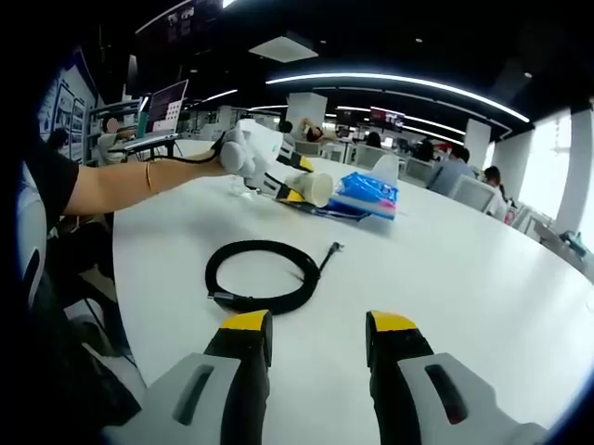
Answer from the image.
> Compare the point at column 263, row 216 with the point at column 287, row 380: which one is closer to the camera?
The point at column 287, row 380
> Compare the point at column 243, row 114 with the point at column 178, row 225: which one is closer to the camera?
The point at column 178, row 225
> Compare the point at column 245, row 215 with the point at column 263, row 241: which one is closer to the camera?
The point at column 263, row 241
> Guess how far the point at column 281, row 249 is from the lens.
10.2 inches
> How far from the point at column 243, row 114 is the point at column 178, row 225?
212.5 inches
